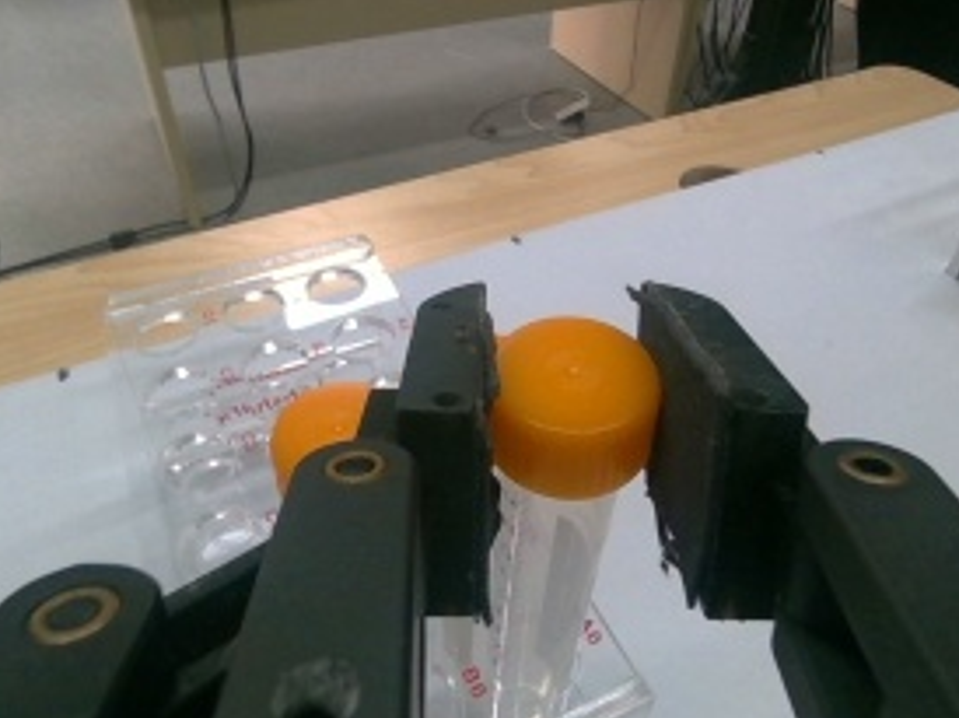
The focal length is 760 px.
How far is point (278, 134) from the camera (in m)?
1.836
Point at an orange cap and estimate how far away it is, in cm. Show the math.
Position in the image: (320, 418)
Edges: (275, 457), (365, 385)
Size in the image = √((365 − 275)² + (457 − 385)²) = 115 px
Physical size ≈ 1.7 cm
Distance from the camera = focal length × physical size / size in the image = 760 × 1.7 / 115 = 11.2 cm
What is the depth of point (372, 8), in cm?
140.2
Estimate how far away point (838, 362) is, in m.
0.302
